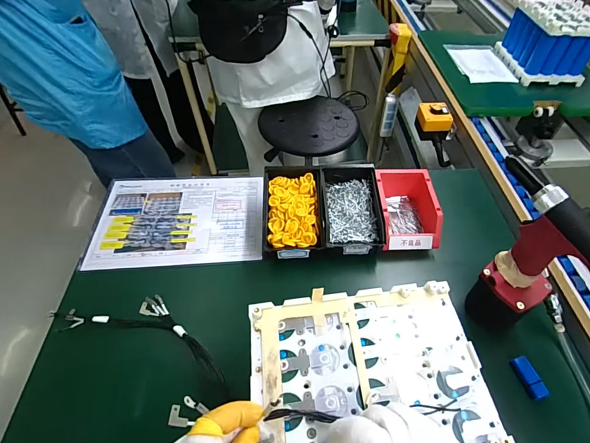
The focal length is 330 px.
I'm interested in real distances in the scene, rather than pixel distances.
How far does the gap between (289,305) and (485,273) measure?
11.67 inches

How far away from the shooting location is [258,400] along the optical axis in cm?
32.5

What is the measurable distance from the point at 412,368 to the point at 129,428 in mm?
386

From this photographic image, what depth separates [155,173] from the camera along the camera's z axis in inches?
50.97

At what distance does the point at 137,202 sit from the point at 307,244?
0.36 metres

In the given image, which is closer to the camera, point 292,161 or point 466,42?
point 466,42

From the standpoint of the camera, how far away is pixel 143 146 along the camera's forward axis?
48.67 inches

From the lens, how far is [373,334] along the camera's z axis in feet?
1.19

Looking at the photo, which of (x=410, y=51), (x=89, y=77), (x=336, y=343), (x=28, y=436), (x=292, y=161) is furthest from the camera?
(x=292, y=161)

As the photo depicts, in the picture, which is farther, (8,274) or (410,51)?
(8,274)

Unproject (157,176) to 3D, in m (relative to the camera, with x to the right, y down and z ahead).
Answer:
(-0.491, -0.162, 1.300)

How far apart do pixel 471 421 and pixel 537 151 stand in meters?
0.84

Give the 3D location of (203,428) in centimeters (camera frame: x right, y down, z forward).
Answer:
(-6.5, 15.2, 25.4)

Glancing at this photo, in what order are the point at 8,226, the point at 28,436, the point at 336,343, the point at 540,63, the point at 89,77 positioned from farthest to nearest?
the point at 8,226 → the point at 89,77 → the point at 540,63 → the point at 28,436 → the point at 336,343

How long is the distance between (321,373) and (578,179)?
3.643 feet

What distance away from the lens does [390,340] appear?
1.173ft

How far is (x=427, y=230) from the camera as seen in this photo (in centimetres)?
60.6

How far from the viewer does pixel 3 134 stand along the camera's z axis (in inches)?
79.86

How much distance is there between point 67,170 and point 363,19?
195.2cm

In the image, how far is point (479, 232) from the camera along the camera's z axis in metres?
0.74

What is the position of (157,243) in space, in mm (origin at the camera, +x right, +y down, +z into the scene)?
(-240, 40, 636)

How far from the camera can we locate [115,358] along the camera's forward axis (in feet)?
1.68

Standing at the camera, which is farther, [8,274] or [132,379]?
[8,274]
